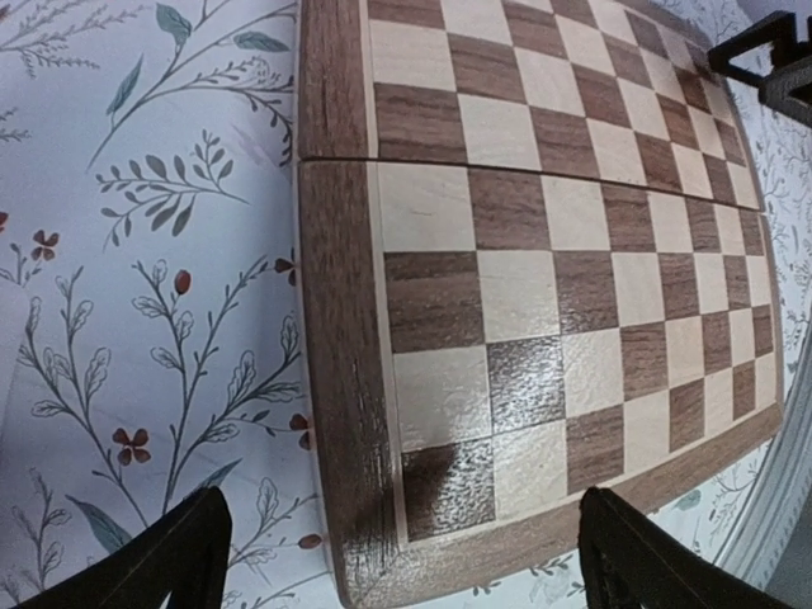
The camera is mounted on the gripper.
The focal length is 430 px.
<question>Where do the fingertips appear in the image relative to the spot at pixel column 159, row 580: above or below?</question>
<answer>above</answer>
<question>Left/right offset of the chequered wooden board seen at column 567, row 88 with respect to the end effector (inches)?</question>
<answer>right 2.7 in</answer>
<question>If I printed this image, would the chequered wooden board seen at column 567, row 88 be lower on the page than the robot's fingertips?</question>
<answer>no</answer>
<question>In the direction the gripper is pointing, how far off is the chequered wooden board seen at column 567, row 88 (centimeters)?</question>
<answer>12.1 cm</answer>
